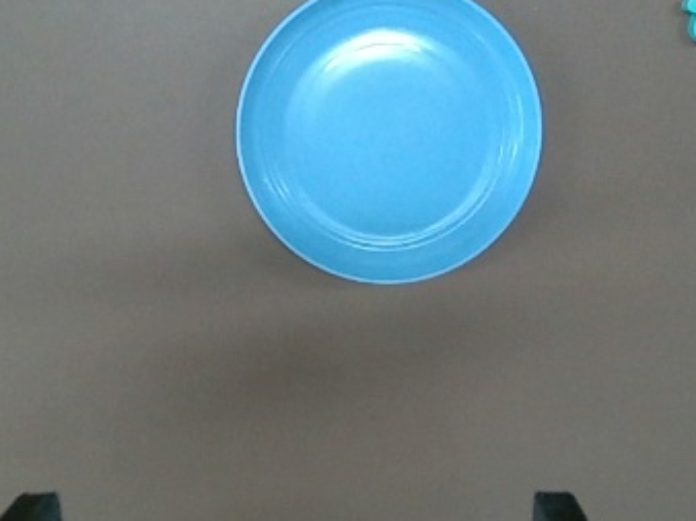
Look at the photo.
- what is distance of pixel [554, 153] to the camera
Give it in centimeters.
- 54.2 centimeters.
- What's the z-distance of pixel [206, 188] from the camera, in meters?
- Around 0.537 meters.
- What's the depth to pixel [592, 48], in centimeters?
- About 52.6 centimeters from the camera.
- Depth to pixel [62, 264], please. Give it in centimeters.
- Pixel [62, 264] sits about 54.5 centimeters away.
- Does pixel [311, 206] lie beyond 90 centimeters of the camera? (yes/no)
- No
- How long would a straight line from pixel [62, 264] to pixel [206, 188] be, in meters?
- About 0.112 meters, straight-line.
